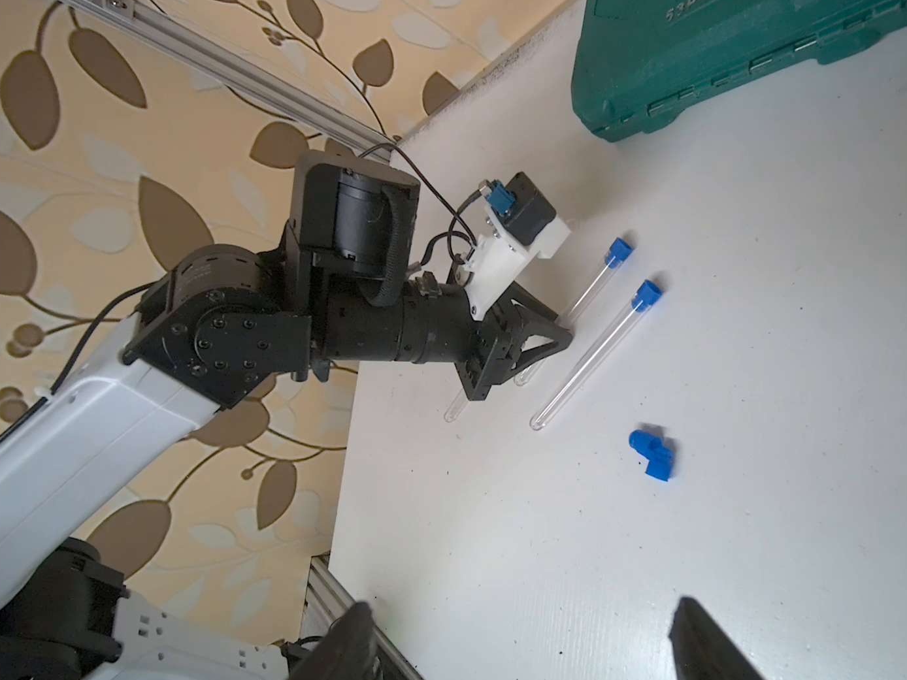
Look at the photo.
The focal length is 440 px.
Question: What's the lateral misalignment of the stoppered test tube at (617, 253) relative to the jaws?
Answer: Right by 8.3 cm

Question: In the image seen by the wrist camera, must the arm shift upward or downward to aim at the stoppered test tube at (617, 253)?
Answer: Up

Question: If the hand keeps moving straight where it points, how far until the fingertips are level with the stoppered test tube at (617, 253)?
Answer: Roughly 30.0 cm

